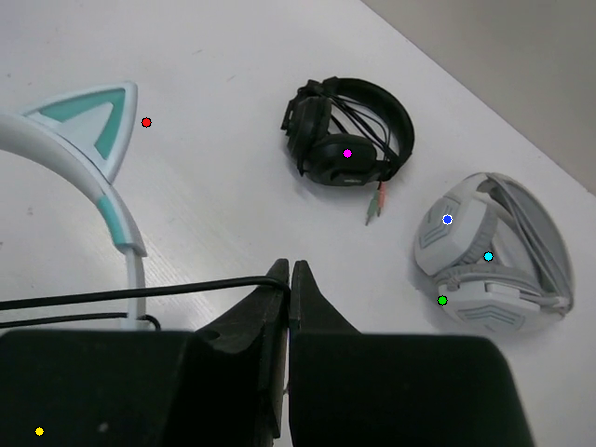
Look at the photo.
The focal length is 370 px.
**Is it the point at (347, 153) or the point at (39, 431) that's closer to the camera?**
the point at (39, 431)

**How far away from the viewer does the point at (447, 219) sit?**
397 millimeters

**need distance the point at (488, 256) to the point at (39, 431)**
423 millimeters

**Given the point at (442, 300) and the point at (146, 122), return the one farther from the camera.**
the point at (146, 122)

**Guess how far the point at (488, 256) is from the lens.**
391 millimeters

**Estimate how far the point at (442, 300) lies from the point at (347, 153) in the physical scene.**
190 millimeters

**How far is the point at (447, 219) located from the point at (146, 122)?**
376 millimeters

